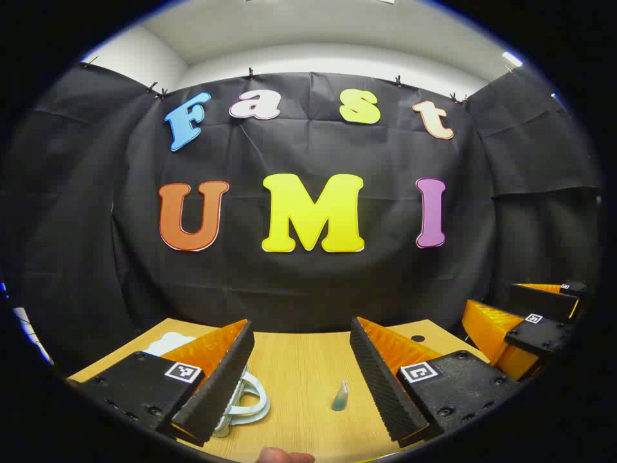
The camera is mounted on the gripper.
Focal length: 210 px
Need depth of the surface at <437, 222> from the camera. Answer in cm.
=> Looks like 67.4 centimeters.
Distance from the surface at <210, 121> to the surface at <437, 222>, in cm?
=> About 103.4 centimeters, straight-line.
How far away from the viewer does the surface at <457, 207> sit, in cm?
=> Around 67.6 centimeters.
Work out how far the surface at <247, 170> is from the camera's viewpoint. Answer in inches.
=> That's 26.3 inches.
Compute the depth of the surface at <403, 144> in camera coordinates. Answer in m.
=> 0.689 meters from the camera.
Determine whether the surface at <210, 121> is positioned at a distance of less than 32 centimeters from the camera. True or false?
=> False
